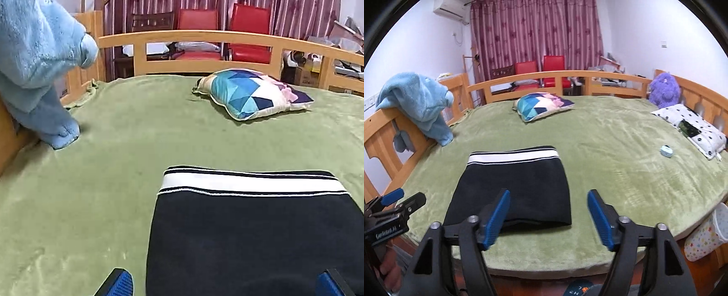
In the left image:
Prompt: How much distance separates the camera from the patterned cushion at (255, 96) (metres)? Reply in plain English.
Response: Along the camera's viewing axis, the patterned cushion at (255, 96) is 0.795 metres out.

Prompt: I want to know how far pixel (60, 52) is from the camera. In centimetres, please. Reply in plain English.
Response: Measured from the camera, pixel (60, 52) is 55.9 centimetres away.

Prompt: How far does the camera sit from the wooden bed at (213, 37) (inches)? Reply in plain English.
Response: From where the picture was taken, the wooden bed at (213, 37) is about 44.8 inches away.

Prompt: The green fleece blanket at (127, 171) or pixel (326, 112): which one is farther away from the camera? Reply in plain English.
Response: Of the green fleece blanket at (127, 171) and pixel (326, 112), the one sitting further away is pixel (326, 112).

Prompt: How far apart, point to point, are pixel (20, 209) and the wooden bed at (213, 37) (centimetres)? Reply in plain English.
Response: Pixel (20, 209) and the wooden bed at (213, 37) sit about 104.3 centimetres from each other.

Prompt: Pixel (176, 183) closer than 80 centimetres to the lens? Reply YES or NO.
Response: YES

